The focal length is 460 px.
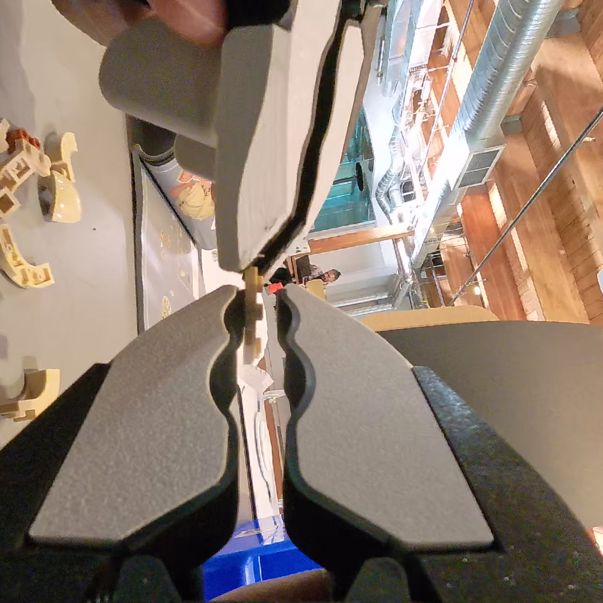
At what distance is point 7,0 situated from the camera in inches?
7.32

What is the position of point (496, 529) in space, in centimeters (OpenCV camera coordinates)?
(2.7, 3.3, 6.7)

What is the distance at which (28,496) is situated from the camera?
6.4cm

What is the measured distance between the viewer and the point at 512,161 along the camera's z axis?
505.7 centimetres

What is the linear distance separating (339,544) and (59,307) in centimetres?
15.5

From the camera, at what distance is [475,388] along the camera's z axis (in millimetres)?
652

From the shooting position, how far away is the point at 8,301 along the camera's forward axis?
0.485 ft

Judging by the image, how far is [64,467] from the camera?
68mm

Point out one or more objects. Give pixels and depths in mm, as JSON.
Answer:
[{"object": "plate", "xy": [253, 309], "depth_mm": 127}]

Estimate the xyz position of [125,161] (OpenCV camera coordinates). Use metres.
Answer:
(-0.114, -0.087, 0.289)

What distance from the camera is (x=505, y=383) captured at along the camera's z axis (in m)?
0.670

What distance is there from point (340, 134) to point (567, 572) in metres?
0.133

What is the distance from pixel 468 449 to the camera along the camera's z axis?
0.080 metres

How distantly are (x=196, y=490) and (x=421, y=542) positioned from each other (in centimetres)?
3.3
